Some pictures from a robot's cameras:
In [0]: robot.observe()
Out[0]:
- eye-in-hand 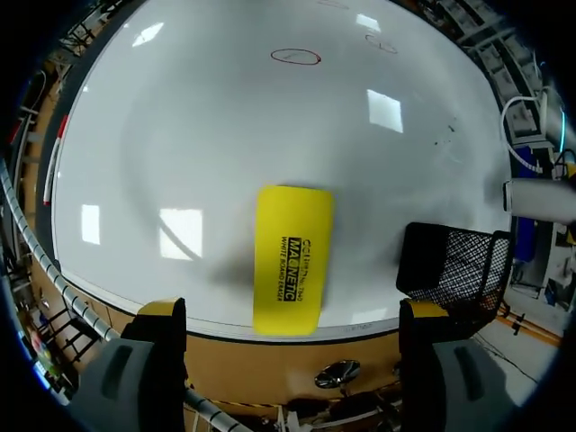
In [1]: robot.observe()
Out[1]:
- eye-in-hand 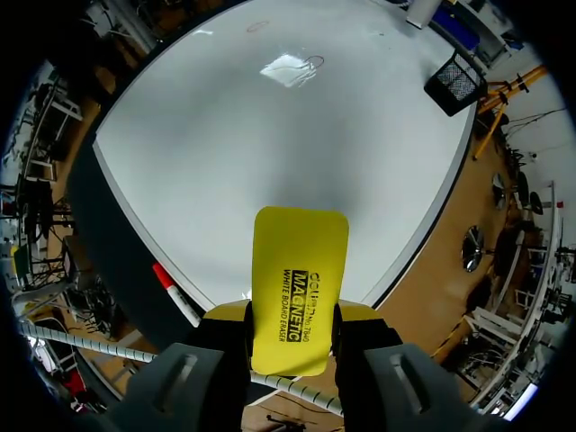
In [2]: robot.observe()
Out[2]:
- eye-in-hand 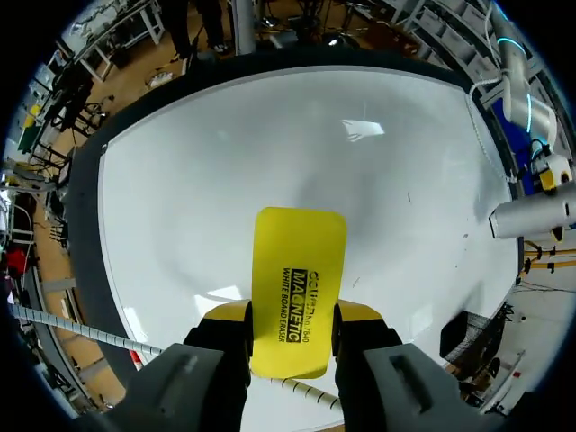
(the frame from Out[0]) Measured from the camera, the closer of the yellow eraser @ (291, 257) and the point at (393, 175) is the yellow eraser @ (291, 257).
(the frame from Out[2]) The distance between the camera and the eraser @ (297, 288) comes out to 9.7 cm.
